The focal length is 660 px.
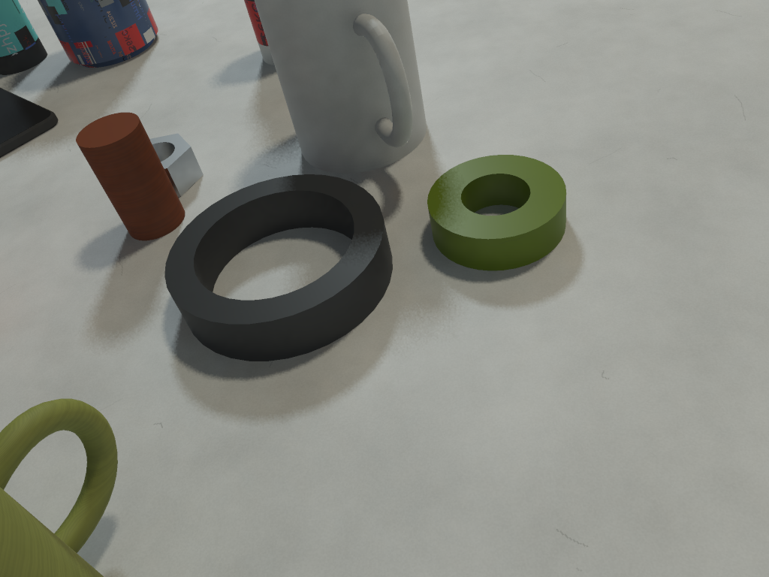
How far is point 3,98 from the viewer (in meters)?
0.525

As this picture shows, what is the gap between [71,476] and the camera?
0.259 meters

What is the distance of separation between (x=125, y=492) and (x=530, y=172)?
0.223 metres

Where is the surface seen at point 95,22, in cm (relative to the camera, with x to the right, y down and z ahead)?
(-23.0, -21.2, 52.6)

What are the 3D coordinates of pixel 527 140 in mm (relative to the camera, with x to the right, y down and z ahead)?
(80, -82, 367)

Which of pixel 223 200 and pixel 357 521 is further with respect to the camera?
pixel 223 200

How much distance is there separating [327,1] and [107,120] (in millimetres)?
130

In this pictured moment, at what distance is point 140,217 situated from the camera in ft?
1.158

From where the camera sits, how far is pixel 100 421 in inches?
8.56

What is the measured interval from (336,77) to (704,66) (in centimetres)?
22.0

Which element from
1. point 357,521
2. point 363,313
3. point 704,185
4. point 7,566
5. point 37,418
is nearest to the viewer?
point 7,566

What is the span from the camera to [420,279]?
30.3cm

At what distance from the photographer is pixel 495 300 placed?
0.285 m

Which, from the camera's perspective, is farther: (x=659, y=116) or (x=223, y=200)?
(x=659, y=116)

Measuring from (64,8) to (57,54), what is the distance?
0.304 feet

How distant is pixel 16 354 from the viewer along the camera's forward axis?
0.316 m

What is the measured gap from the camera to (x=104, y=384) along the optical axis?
0.292 m
